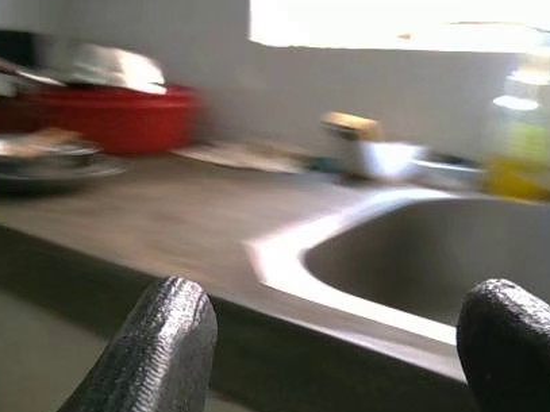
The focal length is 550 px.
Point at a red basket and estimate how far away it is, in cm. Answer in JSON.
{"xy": [130, 123], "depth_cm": 89.1}
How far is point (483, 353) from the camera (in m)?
0.093
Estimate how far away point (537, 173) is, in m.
0.714
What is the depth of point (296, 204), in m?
0.640
